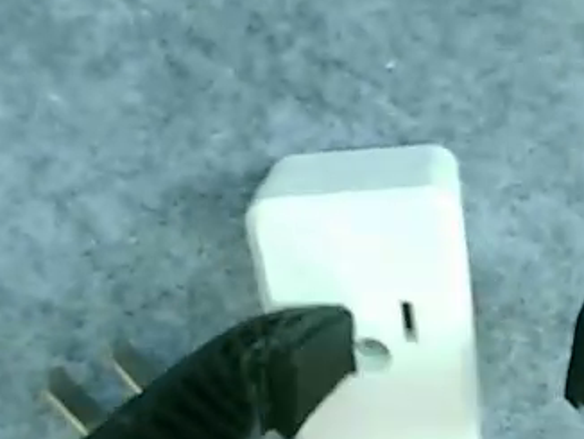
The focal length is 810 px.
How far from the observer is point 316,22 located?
14.2 centimetres

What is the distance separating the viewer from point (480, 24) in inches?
5.38

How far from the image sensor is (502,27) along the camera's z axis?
5.36 inches

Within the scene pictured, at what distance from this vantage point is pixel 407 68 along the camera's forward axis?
0.143 meters

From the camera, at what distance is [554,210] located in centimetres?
15.1

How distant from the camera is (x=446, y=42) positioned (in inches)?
5.48

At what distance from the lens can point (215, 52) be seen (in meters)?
0.148

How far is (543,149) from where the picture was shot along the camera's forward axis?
14.5 cm
